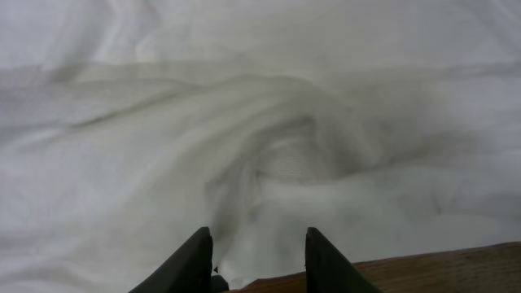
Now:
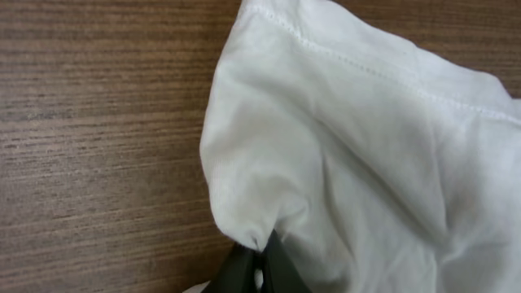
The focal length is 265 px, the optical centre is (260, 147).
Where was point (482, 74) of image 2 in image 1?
out of view
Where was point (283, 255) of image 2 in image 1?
on the gripper
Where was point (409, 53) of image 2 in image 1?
out of view
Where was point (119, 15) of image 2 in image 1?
out of view
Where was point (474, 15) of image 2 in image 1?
out of view
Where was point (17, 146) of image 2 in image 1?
out of view
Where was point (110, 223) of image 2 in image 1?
out of view
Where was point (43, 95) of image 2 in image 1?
out of view
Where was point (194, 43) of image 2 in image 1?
out of view
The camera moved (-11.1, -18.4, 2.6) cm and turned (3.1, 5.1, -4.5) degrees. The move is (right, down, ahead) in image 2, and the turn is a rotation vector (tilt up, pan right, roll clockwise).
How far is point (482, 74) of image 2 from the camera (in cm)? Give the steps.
Match in image 1: out of view, so can't triangulate
Depth: about 12.2 cm
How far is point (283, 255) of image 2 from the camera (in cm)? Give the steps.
Match in image 1: it moves with the camera, so can't triangulate
Depth: about 7.2 cm
